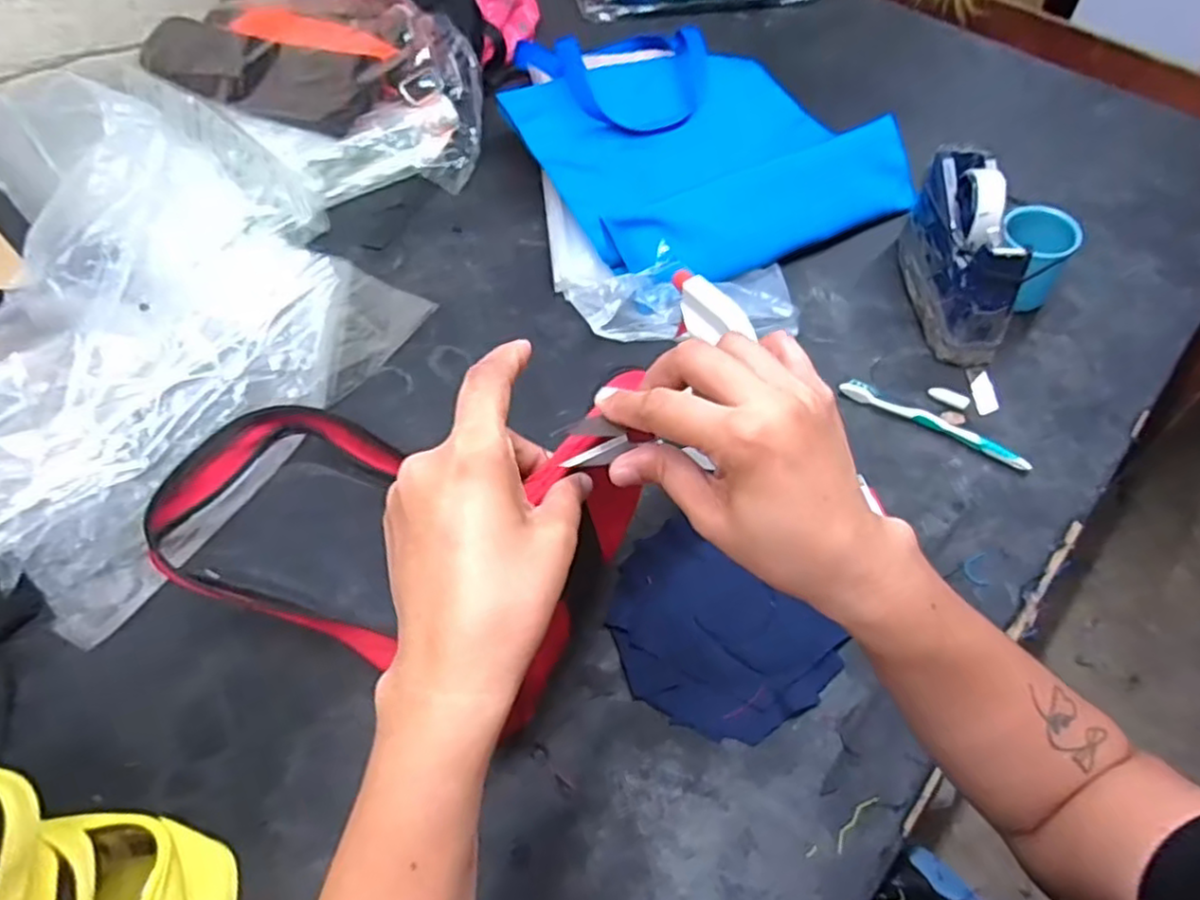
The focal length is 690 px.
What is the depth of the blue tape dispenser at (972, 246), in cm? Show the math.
Opposite edges: (931, 161), (994, 357)
Actual size: about 20.8 cm
Size in the image = sqrt((994 - 931)^2 + (357 - 161)^2) = 206 px
Distance = focal length * actual size / size in the image = 690 * 20.8 / 206 = 69.7 cm
